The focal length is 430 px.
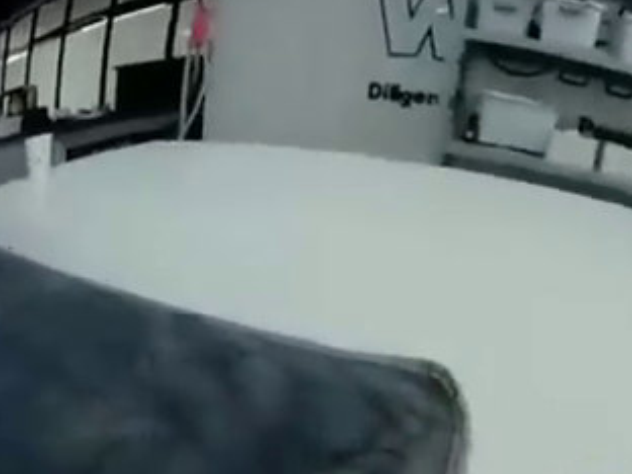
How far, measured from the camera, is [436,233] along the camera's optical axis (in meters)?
0.452

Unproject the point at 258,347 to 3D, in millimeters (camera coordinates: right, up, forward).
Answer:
(-34, -60, 237)

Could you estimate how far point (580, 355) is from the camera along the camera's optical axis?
0.229m

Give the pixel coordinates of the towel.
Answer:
(86,444)

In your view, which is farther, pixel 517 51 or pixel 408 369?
pixel 517 51

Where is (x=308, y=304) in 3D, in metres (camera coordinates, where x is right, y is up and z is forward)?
(-0.005, -0.046, 0.291)

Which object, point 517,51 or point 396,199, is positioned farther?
point 517,51

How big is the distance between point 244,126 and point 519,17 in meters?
1.897

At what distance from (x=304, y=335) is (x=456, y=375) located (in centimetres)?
9.3

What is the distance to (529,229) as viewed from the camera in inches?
19.62

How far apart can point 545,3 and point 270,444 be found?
2049mm

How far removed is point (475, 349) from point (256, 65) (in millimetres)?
2892

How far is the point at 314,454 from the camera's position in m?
0.159

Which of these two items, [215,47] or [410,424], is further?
[215,47]

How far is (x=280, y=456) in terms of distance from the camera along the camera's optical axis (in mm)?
158

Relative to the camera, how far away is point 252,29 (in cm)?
271.2

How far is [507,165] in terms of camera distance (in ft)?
7.378

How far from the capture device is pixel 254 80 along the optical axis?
111.41 inches
